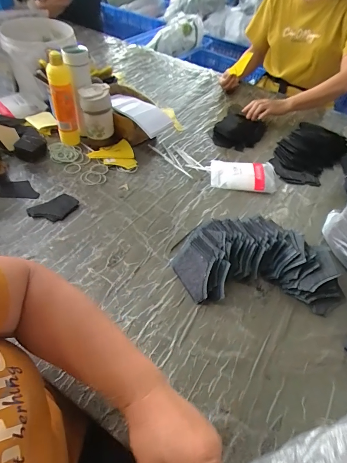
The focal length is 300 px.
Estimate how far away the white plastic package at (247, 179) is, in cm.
81.3
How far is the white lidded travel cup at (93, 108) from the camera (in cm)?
80.7
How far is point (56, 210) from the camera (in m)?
0.680
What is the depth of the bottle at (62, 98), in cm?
77.2
